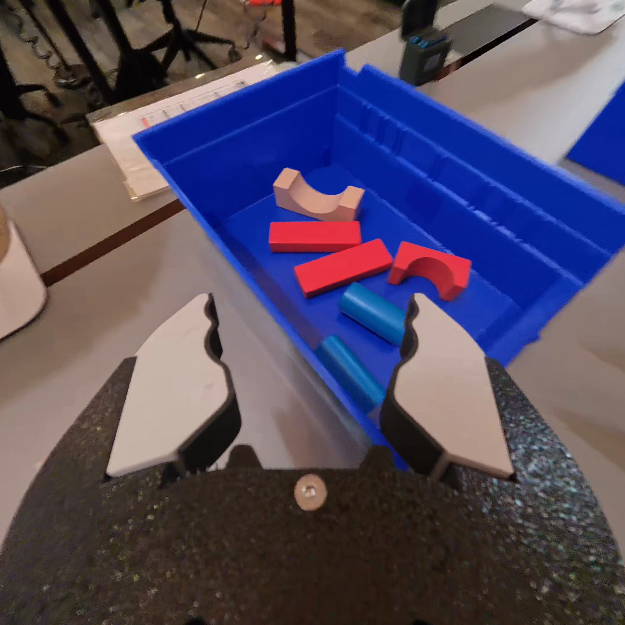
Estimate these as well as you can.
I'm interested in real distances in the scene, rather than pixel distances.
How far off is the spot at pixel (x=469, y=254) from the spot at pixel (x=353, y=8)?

315.1 centimeters

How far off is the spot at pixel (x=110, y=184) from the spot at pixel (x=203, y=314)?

34.1 centimeters

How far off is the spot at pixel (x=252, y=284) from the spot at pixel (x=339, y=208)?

16.4 centimeters

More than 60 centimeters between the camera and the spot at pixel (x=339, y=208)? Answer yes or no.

no

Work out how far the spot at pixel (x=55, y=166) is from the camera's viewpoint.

33.7 centimeters

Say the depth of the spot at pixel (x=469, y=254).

25.6 centimeters

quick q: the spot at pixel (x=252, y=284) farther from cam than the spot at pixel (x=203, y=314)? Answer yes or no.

yes

